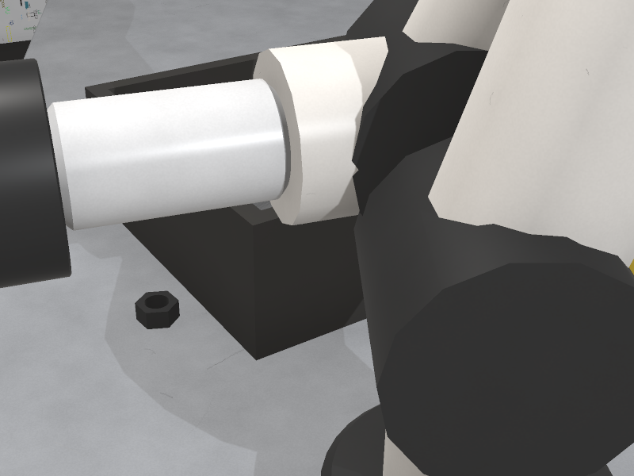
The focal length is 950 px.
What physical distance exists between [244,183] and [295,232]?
0.387 feet

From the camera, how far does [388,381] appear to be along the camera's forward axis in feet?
0.870

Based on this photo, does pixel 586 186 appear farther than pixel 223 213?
No

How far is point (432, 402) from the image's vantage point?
0.270 meters

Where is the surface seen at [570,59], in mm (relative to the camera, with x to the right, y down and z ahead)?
(64, -45, 242)

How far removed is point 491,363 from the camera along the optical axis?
0.864ft

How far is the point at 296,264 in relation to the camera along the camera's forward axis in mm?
450

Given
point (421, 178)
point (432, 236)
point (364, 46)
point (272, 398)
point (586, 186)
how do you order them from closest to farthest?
point (586, 186) → point (432, 236) → point (421, 178) → point (364, 46) → point (272, 398)

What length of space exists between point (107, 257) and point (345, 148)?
10.30 inches

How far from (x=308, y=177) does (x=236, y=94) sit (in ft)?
0.126

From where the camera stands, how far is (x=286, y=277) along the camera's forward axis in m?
0.449

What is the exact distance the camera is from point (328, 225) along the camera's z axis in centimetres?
45.0

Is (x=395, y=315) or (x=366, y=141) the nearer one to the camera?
(x=395, y=315)

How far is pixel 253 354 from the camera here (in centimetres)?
46.2

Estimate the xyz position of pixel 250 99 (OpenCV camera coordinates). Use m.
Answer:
(-0.023, -0.047, 0.324)

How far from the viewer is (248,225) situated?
0.428 metres

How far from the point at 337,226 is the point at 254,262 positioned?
0.046 metres

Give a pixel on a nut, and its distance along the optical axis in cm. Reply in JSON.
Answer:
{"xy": [157, 309], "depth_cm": 48.0}
